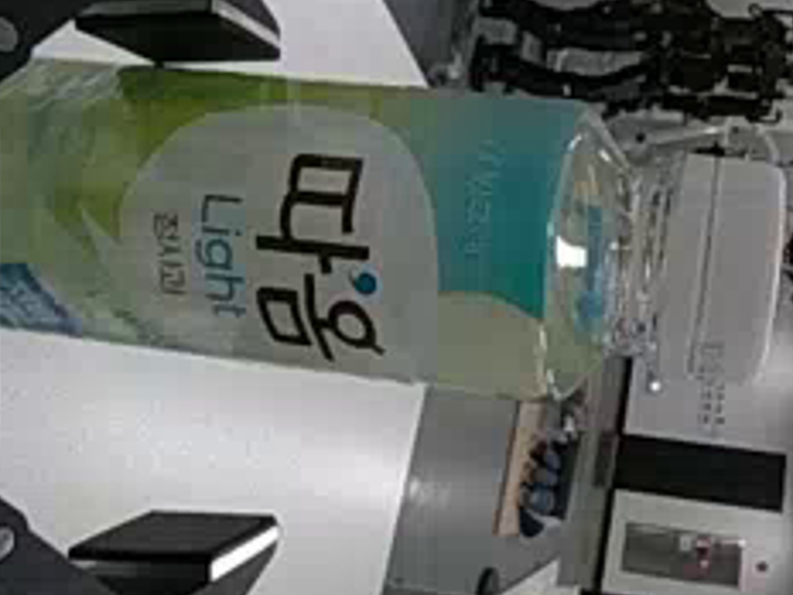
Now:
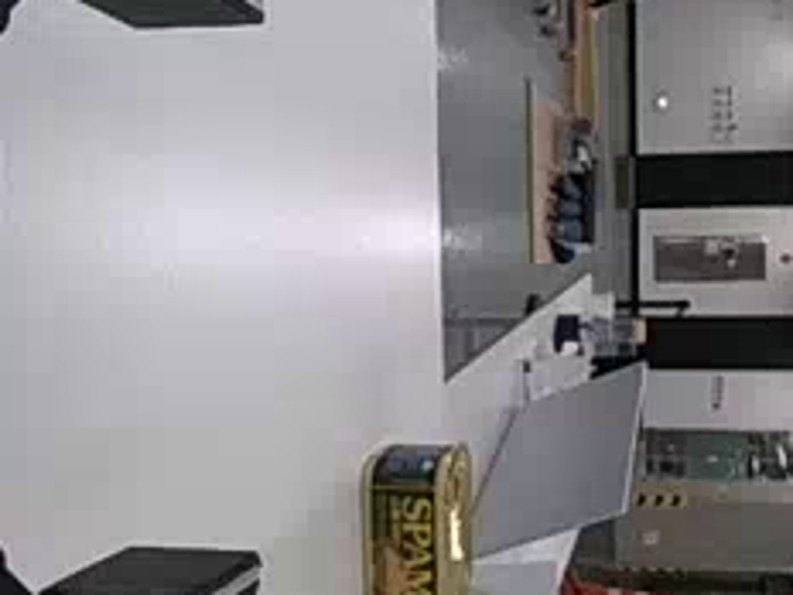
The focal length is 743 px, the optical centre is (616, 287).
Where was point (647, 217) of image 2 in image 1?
[623, 498]
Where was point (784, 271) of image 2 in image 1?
[759, 581]
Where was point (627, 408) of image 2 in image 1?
out of view
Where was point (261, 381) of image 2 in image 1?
out of view
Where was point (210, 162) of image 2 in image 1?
[108, 390]
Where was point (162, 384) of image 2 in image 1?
out of view
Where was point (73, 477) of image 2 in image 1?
out of view
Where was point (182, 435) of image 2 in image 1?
out of view
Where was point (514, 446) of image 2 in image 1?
out of view
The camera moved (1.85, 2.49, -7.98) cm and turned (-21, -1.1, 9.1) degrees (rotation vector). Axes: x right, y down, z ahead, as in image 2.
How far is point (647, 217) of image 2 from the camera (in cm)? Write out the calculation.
In image 1: (623, 498)
Lens distortion: small
Corrected for the turn = (623, 498) rotated by (21, 1.1, -9.1) degrees = (648, 216)
Shift in x = 648 - 647 = 1 px, too small to triangulate
Estimated depth ~ 1032.5 cm
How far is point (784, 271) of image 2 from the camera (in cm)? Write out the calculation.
In image 1: (759, 581)
Lens distortion: small
Corrected for the turn = (759, 581) rotated by (21, 1.1, -9.1) degrees = (785, 271)
Shift in x = 785 - 784 = 1 px, too small to triangulate
Estimated depth ~ 1016.5 cm
